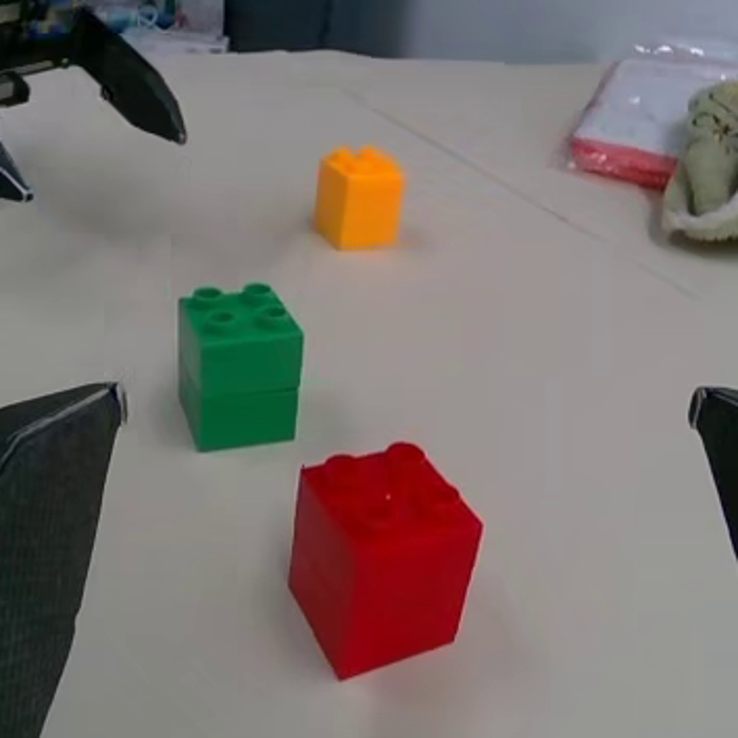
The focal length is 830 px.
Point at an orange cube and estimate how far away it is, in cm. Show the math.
Location: (359, 192)
Endpoints: (360, 153), (360, 249)
Size in pixels = 249 - 153 = 96 px
True size ≈ 4.5 cm
Distance = focal length × true size / size in pixels = 830 × 4.5 / 96 = 38.9 cm
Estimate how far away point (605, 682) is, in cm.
19.4
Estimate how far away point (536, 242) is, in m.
0.43
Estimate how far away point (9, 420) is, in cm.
8.0
